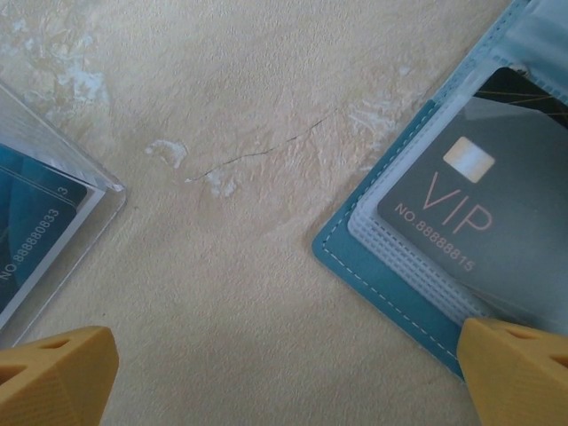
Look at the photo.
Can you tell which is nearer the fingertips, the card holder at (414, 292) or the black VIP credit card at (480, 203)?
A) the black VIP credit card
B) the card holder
B
